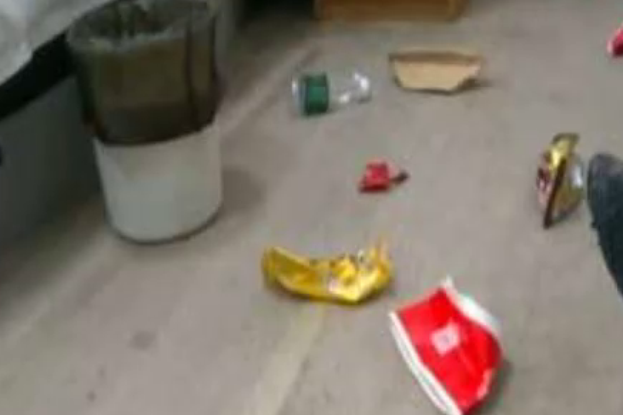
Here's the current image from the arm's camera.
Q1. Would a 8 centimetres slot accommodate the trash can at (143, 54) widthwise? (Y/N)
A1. N.

